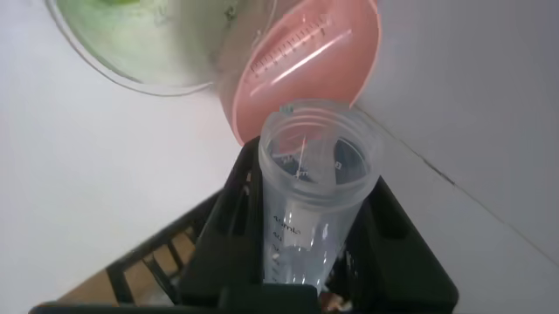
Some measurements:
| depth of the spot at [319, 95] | 0.299 meters |
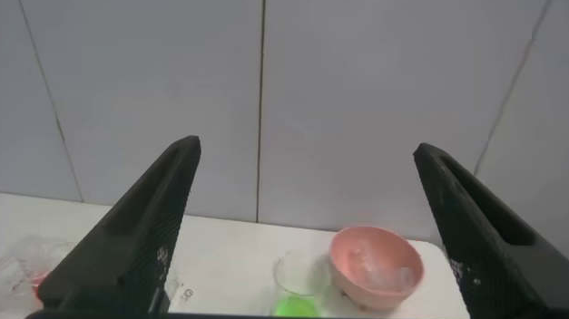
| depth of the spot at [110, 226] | 0.076 meters |
